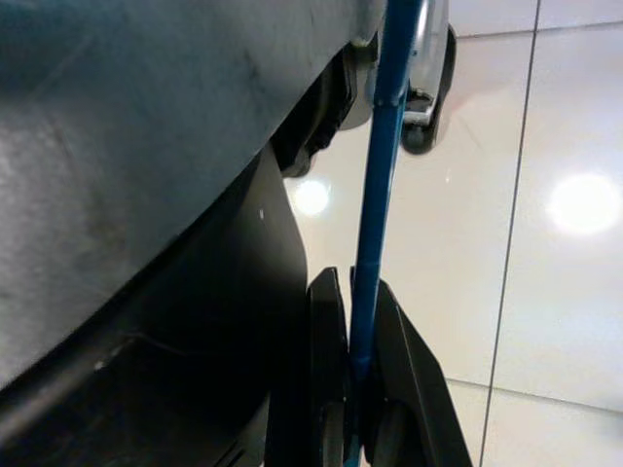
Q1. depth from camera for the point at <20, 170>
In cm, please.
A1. Looks like 8.3 cm.

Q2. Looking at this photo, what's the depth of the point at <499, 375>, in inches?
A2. Somewhere near 27.4 in.

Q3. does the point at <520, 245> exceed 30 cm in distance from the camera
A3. yes

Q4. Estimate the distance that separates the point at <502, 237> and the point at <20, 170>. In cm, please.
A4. Approximately 67.9 cm.

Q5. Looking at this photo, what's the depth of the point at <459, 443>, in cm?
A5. I'd say 6.4 cm.

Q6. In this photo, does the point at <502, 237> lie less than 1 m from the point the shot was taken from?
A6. yes

